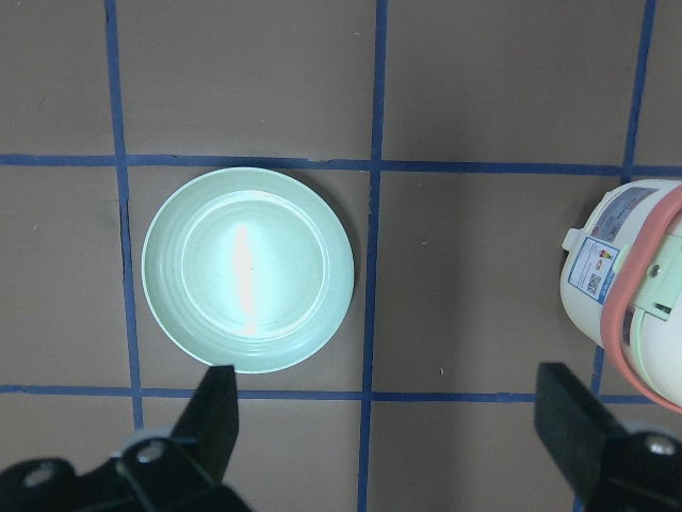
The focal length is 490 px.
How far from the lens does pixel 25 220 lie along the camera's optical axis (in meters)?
0.479

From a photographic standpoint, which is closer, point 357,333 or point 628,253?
point 628,253

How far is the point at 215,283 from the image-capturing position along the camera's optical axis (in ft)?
1.594

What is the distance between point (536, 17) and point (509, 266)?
0.235m

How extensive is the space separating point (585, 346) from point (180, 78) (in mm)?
477

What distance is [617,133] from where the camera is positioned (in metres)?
0.473

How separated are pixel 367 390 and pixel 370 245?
15.0 cm

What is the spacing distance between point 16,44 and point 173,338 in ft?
1.024

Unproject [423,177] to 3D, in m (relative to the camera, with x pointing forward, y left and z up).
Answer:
(0.477, -0.075, 0.075)

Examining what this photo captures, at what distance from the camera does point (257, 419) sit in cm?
50.9

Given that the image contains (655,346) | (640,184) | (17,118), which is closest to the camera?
(655,346)

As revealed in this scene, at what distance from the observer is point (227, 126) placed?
469 mm

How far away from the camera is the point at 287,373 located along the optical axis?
50.3 cm

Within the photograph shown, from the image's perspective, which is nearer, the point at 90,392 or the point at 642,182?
the point at 642,182

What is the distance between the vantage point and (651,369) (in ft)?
1.095

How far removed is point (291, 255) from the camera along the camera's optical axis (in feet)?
1.583

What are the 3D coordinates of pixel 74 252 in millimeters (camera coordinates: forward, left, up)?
(484, 267, 3)

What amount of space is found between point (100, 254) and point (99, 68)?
0.176m

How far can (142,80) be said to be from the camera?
463mm

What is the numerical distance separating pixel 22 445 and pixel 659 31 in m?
0.754

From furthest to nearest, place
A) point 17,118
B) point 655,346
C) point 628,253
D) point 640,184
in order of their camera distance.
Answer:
point 17,118
point 640,184
point 628,253
point 655,346

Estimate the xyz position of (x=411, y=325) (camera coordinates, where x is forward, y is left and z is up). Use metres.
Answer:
(0.497, -0.067, -0.071)

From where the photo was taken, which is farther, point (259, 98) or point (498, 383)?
point (498, 383)
